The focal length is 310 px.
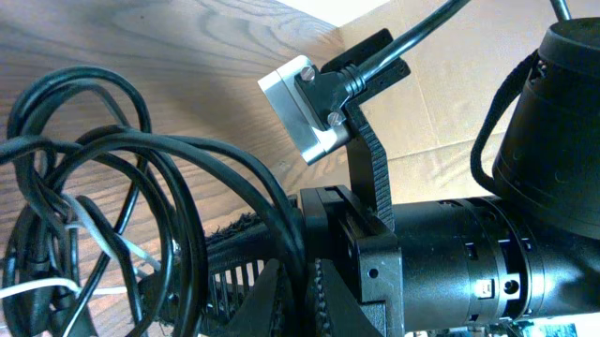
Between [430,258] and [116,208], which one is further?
[116,208]

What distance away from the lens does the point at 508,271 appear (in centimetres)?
11.4

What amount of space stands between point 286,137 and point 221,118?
0.14m

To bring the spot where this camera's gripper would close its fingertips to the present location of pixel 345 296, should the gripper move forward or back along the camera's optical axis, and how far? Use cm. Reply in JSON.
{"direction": "back", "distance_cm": 2.6}

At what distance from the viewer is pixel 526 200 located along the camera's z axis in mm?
112

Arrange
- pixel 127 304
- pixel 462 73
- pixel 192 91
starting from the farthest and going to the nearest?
1. pixel 462 73
2. pixel 192 91
3. pixel 127 304

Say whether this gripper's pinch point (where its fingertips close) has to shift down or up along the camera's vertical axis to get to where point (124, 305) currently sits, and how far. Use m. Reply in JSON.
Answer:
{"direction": "down", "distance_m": 0.079}

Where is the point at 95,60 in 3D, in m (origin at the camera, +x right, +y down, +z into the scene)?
(-0.188, -0.099, 0.273)

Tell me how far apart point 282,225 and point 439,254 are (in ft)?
0.21

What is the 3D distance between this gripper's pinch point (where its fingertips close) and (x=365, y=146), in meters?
0.06

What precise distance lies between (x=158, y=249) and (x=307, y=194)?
20.0 centimetres

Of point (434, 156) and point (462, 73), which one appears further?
point (434, 156)

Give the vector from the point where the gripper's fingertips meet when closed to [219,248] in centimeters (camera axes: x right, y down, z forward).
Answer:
(-3.3, -0.1, 3.0)

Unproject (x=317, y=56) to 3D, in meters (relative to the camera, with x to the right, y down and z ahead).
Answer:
(0.034, -0.259, 0.699)

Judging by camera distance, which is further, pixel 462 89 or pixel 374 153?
pixel 462 89

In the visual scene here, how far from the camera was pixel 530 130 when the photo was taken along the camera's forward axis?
0.11 metres

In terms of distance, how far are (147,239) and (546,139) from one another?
295 mm

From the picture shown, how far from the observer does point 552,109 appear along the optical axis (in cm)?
10.1

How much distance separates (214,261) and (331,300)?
0.07 m

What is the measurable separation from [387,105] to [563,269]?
2.597 ft

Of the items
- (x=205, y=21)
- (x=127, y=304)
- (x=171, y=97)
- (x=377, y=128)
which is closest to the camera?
(x=127, y=304)

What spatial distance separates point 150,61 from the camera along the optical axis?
32.2 cm

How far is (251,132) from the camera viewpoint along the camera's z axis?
44.0 cm

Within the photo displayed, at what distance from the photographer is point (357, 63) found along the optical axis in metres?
0.12

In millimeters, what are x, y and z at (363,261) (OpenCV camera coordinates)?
(18, 28, 91)

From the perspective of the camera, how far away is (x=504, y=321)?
0.12 meters

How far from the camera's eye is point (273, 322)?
0.209 ft
